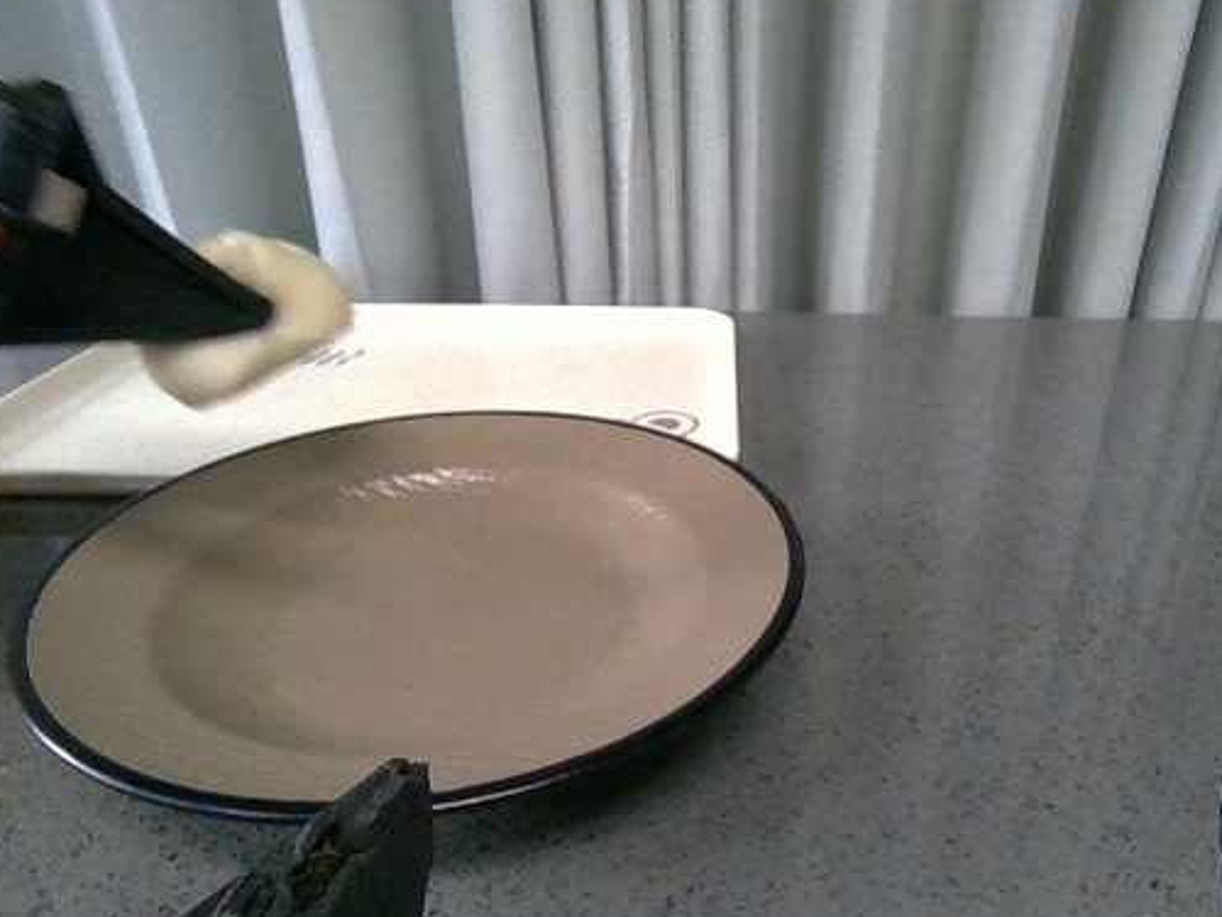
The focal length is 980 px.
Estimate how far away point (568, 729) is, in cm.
23.7
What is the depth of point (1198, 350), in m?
0.65
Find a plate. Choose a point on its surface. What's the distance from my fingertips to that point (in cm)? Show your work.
Where the fingertips would meet: at (803, 790), depth ≈ 10.0 cm
Plate: at (494, 597), depth ≈ 33.6 cm
Forward = object depth - fingertip depth = 33.6 - 10.0 = 23.6 cm
Right of the fingertips ≈ -8.8 cm
Down from the fingertips ≈ -1.4 cm
Straight-line distance = √(forward² + right² + down²) = √(23.6² + (-8.8)² + (-1.4)²) = 25.2 cm
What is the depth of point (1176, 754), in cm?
29.5
